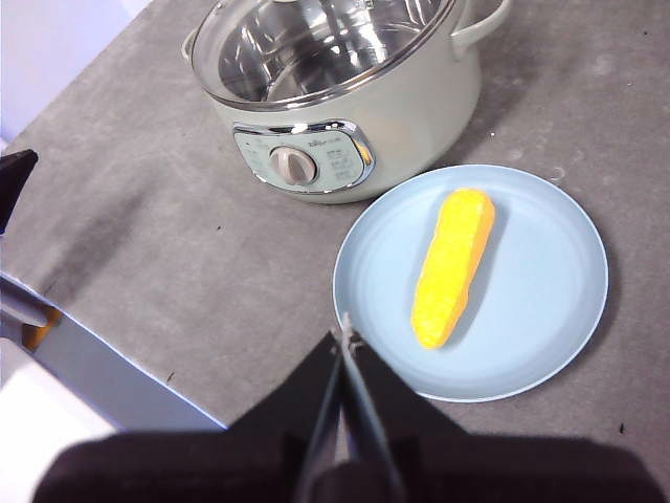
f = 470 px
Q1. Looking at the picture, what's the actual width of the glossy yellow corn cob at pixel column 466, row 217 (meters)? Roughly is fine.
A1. My estimate is 0.04 m.

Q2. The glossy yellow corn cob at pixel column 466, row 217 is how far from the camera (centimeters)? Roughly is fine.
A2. Estimated at 36 cm.

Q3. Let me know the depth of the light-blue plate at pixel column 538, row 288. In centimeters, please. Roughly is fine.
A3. It's 35 cm away.

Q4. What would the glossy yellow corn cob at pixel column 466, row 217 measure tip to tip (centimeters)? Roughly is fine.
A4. Roughly 13 cm.

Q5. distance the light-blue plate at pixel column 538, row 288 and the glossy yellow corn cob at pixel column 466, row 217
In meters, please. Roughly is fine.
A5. Just about 0.07 m.

